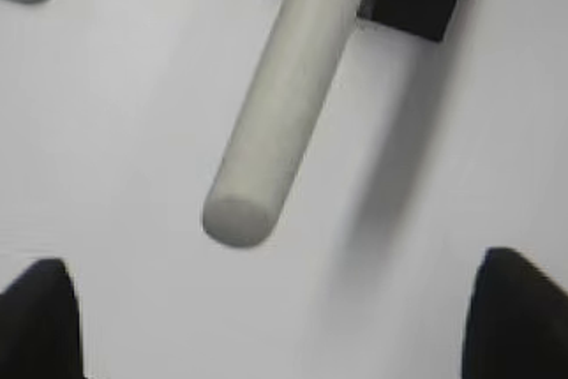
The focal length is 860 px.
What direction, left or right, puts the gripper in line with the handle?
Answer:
right
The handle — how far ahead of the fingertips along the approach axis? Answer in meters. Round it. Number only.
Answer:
0.10
